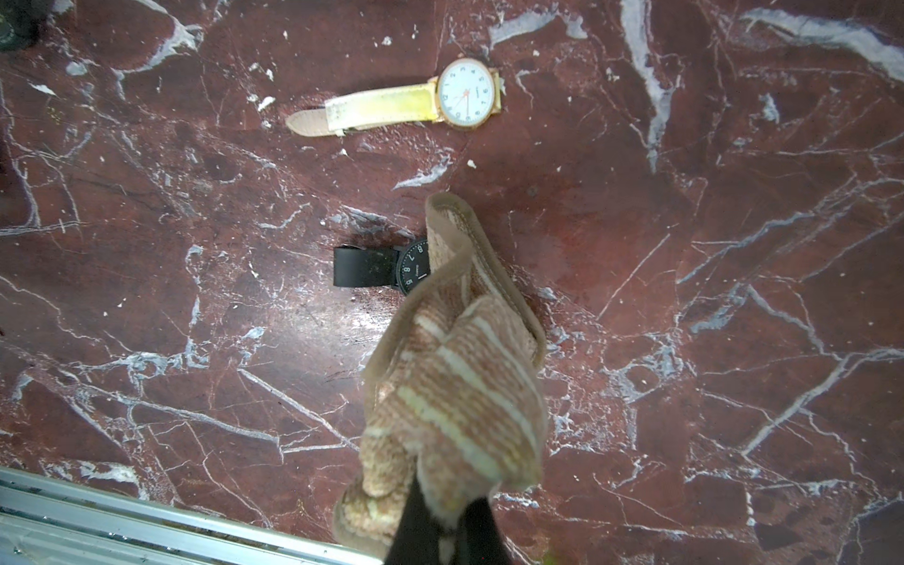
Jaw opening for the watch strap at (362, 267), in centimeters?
2.0 centimeters
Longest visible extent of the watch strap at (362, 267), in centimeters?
3.4 centimeters
